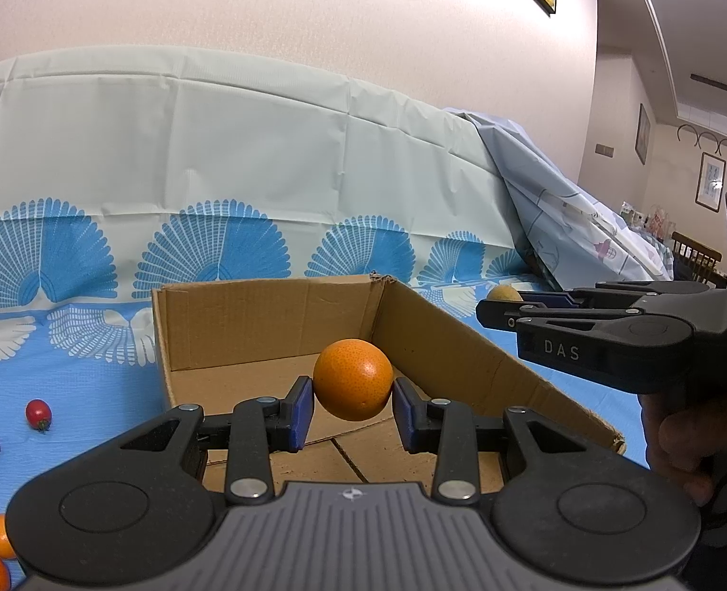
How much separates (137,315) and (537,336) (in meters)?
0.530

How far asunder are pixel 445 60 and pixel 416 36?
13.3cm

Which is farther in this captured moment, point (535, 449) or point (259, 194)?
point (259, 194)

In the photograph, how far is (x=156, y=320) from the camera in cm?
24.8

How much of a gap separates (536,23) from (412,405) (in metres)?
1.705

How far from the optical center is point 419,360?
41.9cm

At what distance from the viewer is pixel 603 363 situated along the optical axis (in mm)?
120

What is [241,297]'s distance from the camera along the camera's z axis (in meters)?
0.356

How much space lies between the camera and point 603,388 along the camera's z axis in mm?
535

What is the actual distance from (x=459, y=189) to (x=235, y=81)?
0.594 meters

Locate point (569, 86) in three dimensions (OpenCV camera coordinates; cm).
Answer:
(104.8, -106.4, 134.6)

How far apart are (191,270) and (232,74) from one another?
336 millimetres

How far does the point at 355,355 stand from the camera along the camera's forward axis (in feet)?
0.495

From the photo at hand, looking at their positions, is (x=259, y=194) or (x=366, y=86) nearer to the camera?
(x=259, y=194)

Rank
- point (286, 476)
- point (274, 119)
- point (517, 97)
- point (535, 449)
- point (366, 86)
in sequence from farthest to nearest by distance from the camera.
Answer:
point (517, 97)
point (366, 86)
point (274, 119)
point (286, 476)
point (535, 449)

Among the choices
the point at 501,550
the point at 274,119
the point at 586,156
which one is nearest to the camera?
the point at 501,550

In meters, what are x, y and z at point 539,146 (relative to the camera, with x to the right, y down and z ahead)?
(0.778, -0.659, 1.335)

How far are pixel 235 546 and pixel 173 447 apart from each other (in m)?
0.035

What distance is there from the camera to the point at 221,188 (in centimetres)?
51.7

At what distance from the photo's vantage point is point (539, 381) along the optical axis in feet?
0.946

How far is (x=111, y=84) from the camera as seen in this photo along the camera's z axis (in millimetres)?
359

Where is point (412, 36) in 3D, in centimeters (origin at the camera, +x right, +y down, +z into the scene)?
(14.0, -71.5, 78.4)
